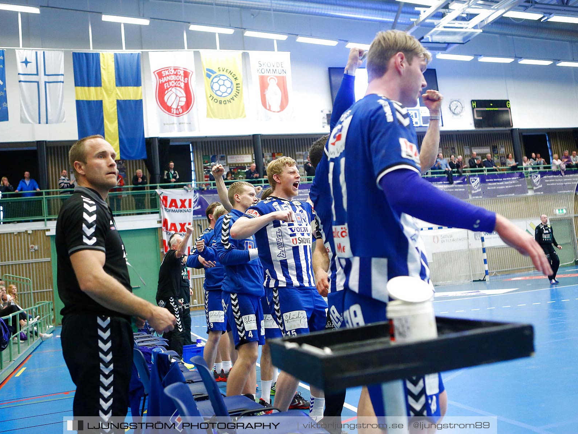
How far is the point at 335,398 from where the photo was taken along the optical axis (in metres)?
3.34

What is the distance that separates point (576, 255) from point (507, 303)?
15460 mm

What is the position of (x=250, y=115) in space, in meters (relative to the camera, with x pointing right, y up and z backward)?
(-1.57, 4.16, -19.90)

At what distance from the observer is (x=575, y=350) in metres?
5.30

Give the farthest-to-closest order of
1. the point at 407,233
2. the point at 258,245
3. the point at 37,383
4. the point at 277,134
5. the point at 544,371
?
the point at 277,134 > the point at 37,383 > the point at 544,371 > the point at 258,245 > the point at 407,233

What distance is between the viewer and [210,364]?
544 cm

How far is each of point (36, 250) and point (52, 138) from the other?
4.28 meters

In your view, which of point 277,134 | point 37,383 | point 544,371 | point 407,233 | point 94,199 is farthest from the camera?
point 277,134

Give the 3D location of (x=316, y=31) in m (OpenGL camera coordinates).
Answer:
(1.19, 8.14, -21.31)

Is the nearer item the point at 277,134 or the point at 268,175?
the point at 268,175

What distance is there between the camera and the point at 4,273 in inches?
609

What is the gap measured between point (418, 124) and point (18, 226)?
14974 millimetres

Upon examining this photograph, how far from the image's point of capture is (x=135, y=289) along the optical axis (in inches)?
649

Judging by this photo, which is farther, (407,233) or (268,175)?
(268,175)

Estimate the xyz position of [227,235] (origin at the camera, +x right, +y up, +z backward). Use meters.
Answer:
(-0.57, -0.17, -4.46)

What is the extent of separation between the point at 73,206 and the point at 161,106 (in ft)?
42.2

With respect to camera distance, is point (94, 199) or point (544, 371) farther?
point (544, 371)

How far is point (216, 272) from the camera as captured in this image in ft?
19.5

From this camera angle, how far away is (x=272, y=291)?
3922mm

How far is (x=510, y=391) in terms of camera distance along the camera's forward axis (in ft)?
13.6

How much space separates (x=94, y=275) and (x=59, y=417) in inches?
134

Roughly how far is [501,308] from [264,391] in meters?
6.25

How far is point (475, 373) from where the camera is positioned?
4931mm
